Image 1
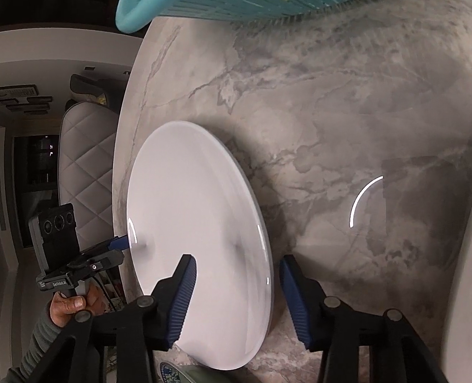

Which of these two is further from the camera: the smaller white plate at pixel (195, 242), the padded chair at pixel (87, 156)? padded chair
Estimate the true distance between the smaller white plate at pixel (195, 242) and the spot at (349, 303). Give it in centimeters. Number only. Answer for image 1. 12.7
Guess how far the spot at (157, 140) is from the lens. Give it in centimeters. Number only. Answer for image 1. 19.8
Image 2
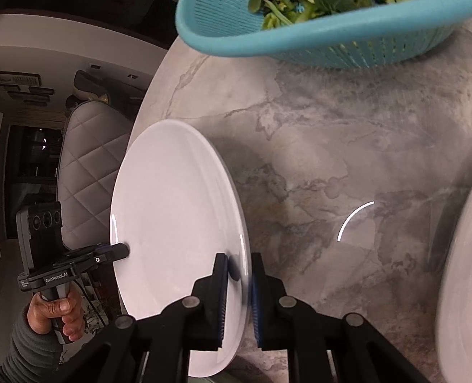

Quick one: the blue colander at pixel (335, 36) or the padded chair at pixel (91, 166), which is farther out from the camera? padded chair
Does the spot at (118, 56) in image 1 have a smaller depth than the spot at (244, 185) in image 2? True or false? false
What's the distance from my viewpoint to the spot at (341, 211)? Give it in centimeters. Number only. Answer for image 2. 13.9
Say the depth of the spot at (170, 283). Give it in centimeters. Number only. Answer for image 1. 9.0
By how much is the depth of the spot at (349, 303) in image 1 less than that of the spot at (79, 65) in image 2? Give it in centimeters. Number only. 117.5
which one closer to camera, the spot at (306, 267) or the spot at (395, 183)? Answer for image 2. spot at (395, 183)
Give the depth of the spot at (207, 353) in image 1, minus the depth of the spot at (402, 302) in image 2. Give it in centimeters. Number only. 6.6
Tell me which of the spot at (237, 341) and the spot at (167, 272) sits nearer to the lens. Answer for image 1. spot at (237, 341)
